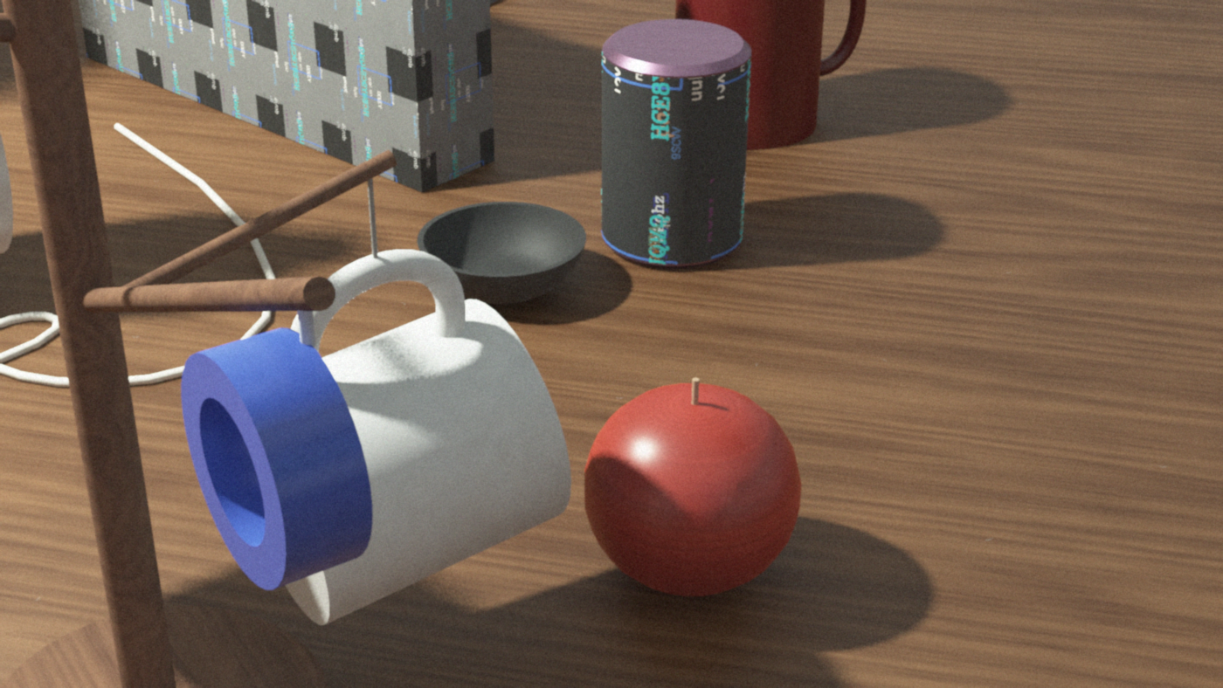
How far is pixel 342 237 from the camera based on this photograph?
3.019 feet

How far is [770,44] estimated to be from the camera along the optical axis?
3.255 feet

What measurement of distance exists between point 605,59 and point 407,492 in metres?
0.362

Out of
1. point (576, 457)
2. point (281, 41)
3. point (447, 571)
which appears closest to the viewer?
point (447, 571)

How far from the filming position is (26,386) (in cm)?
78.8

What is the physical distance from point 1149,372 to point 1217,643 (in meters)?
0.195

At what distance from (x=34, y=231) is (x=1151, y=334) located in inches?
22.59

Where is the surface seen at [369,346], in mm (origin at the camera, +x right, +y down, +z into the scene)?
(-81, 1, 582)

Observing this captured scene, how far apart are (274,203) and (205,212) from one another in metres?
0.037

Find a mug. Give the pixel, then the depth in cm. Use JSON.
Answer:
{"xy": [438, 436], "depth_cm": 55.9}

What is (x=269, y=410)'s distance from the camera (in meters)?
0.338

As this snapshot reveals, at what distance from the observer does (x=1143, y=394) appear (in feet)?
2.584

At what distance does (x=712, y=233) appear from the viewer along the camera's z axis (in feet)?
2.894

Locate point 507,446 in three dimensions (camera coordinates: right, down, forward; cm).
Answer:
(-3.4, 3.3, 56.9)

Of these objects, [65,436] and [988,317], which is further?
[988,317]

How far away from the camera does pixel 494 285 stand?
2.717 ft

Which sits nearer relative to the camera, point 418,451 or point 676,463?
point 418,451

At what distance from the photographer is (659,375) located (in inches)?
31.46
